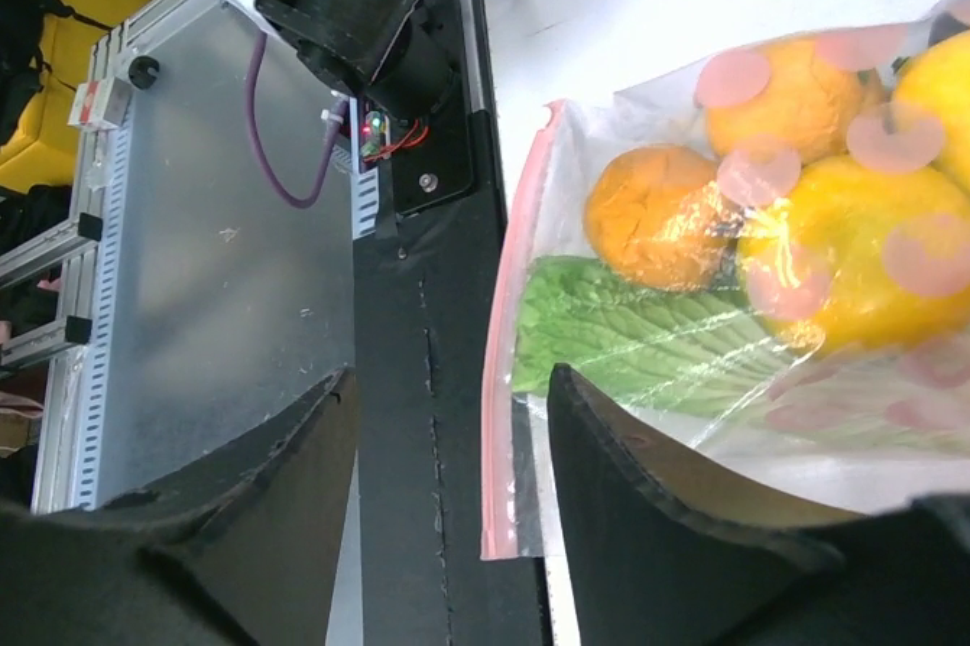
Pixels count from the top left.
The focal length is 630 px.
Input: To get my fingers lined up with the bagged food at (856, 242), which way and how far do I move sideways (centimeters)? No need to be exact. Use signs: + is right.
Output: 12
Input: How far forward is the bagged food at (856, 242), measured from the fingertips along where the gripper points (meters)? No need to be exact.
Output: 0.05
